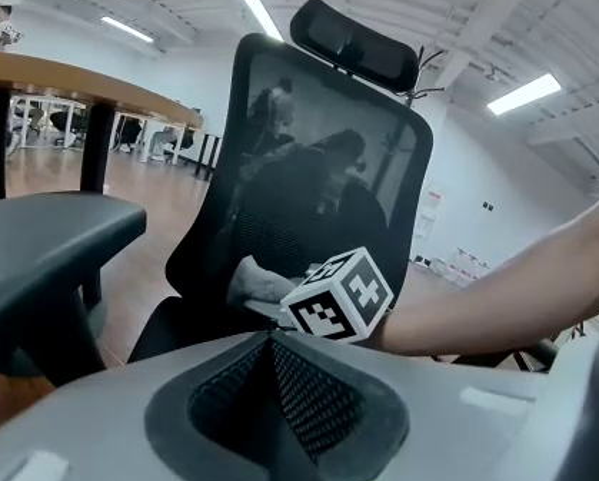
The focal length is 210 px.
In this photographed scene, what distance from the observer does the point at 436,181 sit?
3125 mm

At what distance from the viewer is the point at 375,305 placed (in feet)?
0.673

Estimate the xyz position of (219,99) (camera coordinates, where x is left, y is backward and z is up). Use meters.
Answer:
(1.364, -3.236, 2.540)

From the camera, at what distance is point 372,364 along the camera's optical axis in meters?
0.074

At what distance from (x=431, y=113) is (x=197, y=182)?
3781 millimetres

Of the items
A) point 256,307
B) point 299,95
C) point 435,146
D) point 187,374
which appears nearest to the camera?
point 187,374

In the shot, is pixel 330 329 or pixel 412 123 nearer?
pixel 330 329

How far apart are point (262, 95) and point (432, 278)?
11.309 feet

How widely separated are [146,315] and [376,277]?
0.870m

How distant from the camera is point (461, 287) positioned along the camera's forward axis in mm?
3265

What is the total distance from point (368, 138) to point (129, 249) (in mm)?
1254

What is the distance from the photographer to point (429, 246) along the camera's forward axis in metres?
3.375

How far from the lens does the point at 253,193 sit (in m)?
0.343

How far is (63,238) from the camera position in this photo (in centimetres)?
6.4

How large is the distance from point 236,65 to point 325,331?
466 mm

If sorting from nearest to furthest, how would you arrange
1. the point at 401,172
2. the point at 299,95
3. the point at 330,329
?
1. the point at 330,329
2. the point at 299,95
3. the point at 401,172

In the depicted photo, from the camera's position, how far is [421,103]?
284.9 centimetres

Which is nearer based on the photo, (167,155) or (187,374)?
(187,374)

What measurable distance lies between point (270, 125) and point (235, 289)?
292 mm

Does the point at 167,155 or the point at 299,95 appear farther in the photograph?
the point at 167,155

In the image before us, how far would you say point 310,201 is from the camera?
0.388 metres

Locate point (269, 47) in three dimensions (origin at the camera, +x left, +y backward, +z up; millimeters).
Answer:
(49, -357, 406)

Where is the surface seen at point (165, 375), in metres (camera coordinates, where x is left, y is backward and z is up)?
(0.044, -0.059, -0.048)
